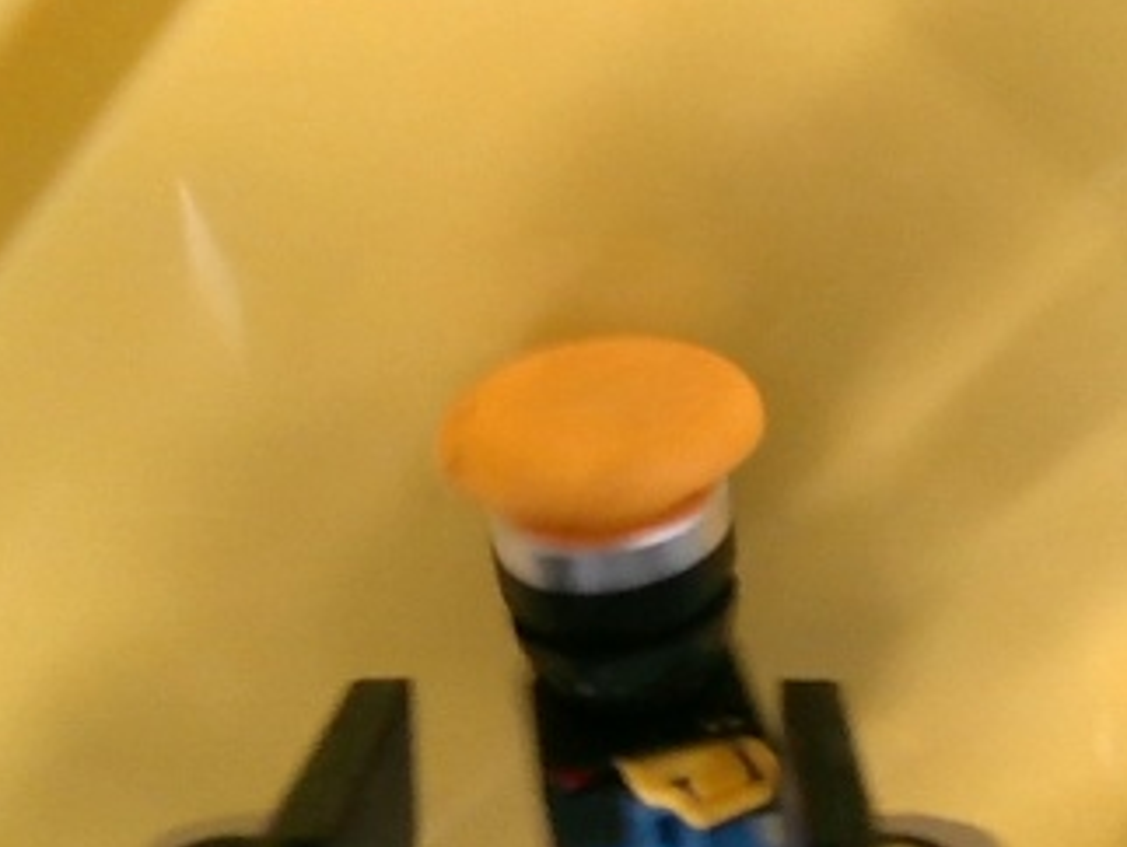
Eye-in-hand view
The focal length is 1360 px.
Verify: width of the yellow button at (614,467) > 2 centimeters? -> yes
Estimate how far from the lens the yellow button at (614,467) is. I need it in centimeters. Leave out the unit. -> 14.4
